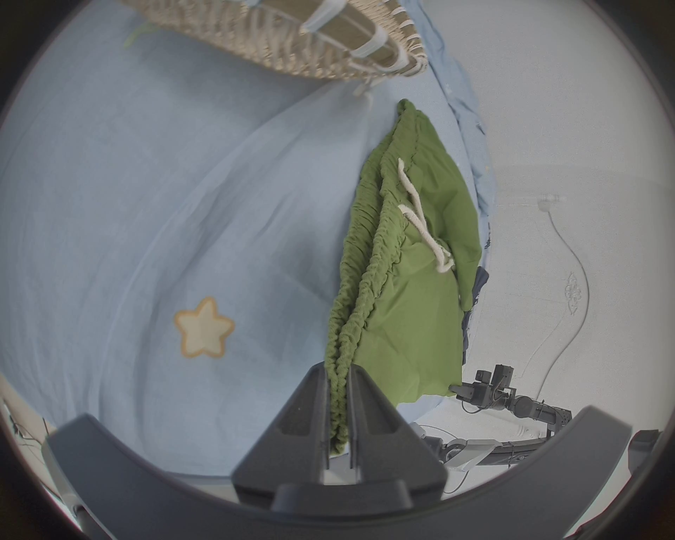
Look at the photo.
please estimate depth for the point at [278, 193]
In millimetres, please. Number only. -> 108
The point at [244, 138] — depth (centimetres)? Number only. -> 8.6
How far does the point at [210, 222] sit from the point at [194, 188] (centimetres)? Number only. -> 2.0
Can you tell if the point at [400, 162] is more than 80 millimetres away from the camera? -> yes
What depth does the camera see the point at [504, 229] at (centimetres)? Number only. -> 90.7
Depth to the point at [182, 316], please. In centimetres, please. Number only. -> 7.7
